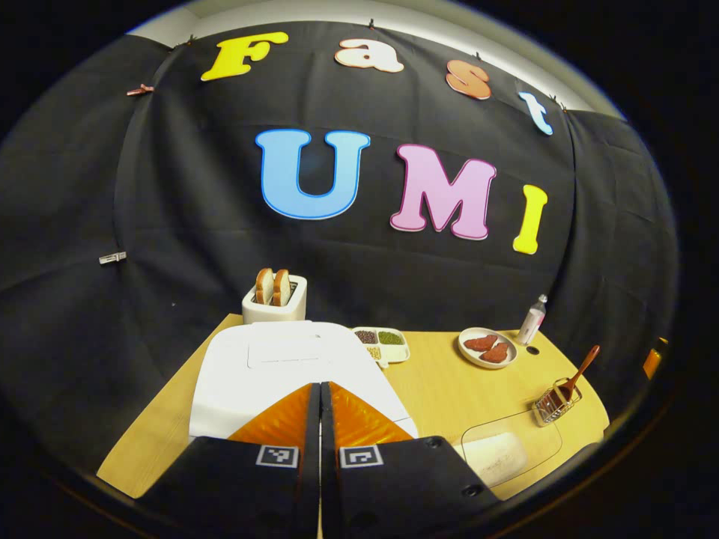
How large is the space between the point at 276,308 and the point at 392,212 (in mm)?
447

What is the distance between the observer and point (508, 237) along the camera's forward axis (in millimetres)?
737

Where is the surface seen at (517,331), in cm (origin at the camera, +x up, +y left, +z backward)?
(-26.5, -64.4, -77.6)

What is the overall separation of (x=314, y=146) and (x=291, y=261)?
0.396 m

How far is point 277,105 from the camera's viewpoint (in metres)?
0.532

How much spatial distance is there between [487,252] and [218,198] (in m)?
0.889

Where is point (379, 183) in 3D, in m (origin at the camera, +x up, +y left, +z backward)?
(0.280, -0.065, -0.654)

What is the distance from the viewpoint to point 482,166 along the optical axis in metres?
0.658

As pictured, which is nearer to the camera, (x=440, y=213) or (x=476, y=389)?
(x=476, y=389)

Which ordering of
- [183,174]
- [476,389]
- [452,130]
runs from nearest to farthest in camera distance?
1. [476,389]
2. [183,174]
3. [452,130]

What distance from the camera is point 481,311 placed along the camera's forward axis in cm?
81.5

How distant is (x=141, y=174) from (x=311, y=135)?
58.4 centimetres

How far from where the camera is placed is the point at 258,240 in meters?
0.649

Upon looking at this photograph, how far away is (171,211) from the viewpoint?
1.834 feet

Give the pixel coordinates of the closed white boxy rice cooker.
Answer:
(285, 367)

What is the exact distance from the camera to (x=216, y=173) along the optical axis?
565 millimetres

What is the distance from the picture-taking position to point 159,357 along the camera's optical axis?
591 mm

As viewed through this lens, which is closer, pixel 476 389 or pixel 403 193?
pixel 476 389
